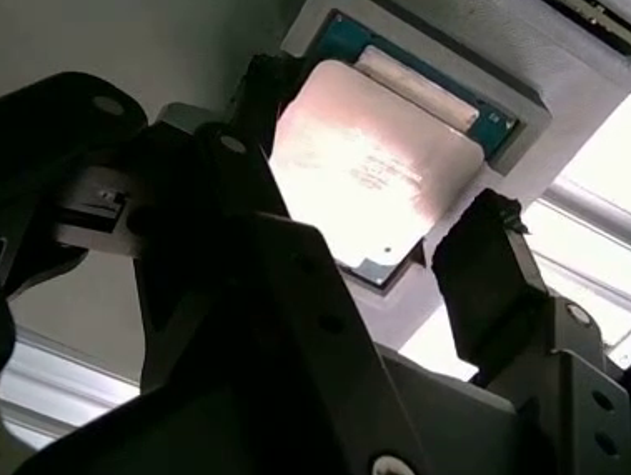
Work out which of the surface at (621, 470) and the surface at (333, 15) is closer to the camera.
surface at (621, 470)
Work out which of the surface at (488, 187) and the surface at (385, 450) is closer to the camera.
surface at (385, 450)
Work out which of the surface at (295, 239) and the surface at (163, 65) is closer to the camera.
surface at (295, 239)
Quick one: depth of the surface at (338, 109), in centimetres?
13.7
